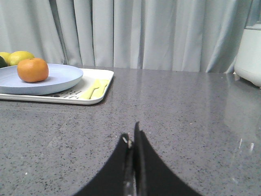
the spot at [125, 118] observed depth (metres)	0.38
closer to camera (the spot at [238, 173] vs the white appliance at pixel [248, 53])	spot at [238, 173]
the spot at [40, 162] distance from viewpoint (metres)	0.25
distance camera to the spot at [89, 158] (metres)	0.27
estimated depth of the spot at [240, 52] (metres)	0.65
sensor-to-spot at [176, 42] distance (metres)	0.74
